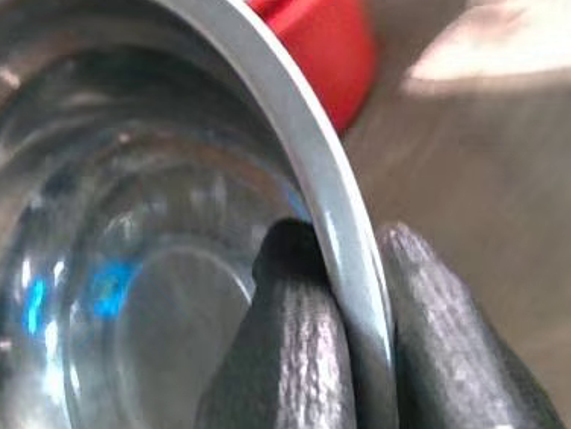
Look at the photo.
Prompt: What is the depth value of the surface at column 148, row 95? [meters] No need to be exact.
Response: About 0.14 meters.

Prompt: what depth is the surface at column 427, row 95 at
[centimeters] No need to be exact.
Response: About 39 centimeters.

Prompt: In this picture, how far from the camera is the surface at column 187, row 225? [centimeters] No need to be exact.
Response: About 15 centimeters.

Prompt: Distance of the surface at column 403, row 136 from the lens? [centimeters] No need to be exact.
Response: About 37 centimeters.

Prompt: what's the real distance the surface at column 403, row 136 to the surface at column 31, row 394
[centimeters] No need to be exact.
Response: About 26 centimeters.

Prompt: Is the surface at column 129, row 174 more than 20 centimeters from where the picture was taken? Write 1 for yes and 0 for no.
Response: 0

